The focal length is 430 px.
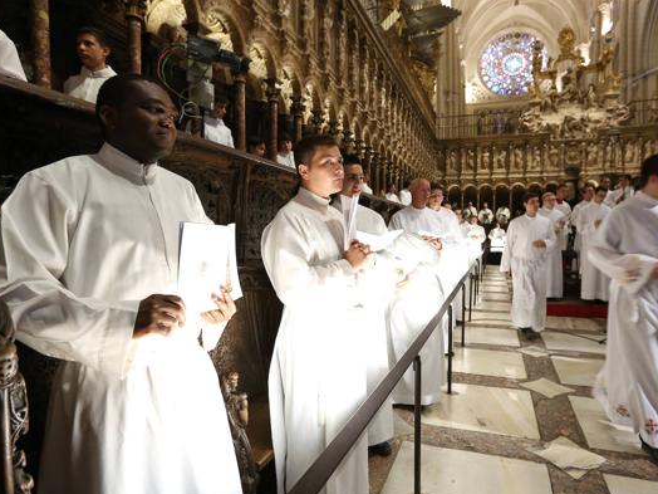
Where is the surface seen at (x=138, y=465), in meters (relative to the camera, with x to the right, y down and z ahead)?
(-0.53, 0.61, 1.22)

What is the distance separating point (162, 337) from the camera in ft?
3.72

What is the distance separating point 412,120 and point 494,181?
22.8 feet

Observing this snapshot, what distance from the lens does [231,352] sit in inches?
103

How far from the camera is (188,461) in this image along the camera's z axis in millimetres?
1313

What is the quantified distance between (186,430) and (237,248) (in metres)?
1.67

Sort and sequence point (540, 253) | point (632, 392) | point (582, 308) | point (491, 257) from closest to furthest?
point (632, 392)
point (540, 253)
point (582, 308)
point (491, 257)

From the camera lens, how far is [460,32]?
89.2 ft

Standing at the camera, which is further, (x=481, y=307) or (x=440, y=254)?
(x=481, y=307)

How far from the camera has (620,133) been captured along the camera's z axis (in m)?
16.6

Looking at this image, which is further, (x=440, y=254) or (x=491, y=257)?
(x=491, y=257)

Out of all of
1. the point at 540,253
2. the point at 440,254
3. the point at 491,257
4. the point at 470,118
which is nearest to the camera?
the point at 440,254

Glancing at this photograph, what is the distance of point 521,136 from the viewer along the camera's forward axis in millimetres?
18431

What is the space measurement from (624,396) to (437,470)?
141cm

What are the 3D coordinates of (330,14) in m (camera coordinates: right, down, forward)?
(0.05, -3.90, 7.25)

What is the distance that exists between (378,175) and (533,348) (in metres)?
5.36

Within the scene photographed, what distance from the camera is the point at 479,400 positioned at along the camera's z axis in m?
3.53

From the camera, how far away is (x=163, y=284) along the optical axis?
1.37 metres

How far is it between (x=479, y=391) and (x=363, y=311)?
6.64 feet

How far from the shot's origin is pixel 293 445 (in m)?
2.04

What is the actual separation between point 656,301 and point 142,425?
290 centimetres

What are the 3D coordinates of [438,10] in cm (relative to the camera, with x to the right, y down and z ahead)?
(324, -690, 1238)

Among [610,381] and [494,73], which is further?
[494,73]
